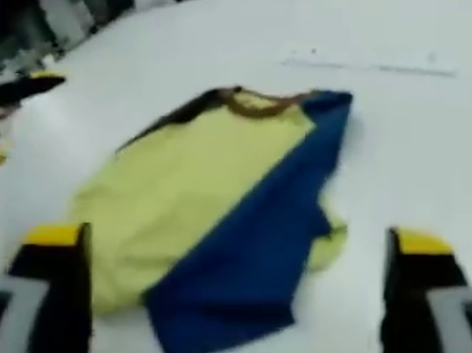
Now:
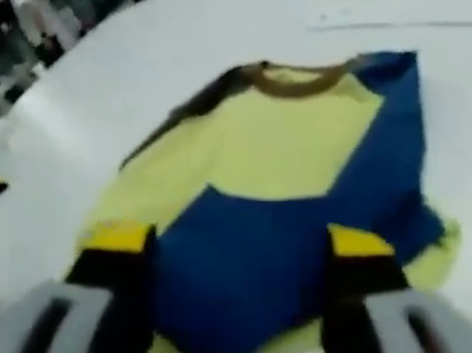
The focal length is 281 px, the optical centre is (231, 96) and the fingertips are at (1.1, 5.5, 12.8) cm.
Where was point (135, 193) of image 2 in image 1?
[119, 172]
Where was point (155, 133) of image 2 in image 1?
[143, 132]
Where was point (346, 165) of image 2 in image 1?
[265, 172]
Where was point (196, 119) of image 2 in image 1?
[176, 126]
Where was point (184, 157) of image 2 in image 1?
[159, 154]
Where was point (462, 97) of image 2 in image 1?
[384, 135]
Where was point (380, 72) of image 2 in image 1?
[322, 106]
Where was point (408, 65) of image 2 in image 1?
[343, 104]
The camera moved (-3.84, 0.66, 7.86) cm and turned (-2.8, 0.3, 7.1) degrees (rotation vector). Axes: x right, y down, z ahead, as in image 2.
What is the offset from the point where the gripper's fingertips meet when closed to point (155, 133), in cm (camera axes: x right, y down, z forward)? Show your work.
In image 1: (143, 132)
Lens distortion: too large to triangulate
Depth by eye ≈ 27.5 cm
Right of the camera ≈ -7.7 cm
Down from the camera ≈ 3.8 cm
Offset = (right, down, depth) - fingertips = (-7.7, 3.8, 27.5) - (1.1, 5.5, 12.8) = (-8.8, -1.7, 14.7) cm
Is that point where the fingertips would close? no
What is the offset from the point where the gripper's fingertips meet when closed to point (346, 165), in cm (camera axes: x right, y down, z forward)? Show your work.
In image 1: (265, 172)
Lens distortion: too large to triangulate
Depth by eye ≈ 17.1 cm
Right of the camera ≈ 7.6 cm
Down from the camera ≈ 4.6 cm
Offset = (right, down, depth) - fingertips = (7.6, 4.6, 17.1) - (1.1, 5.5, 12.8) = (6.5, -0.9, 4.3) cm
Is that point where the fingertips would close? no
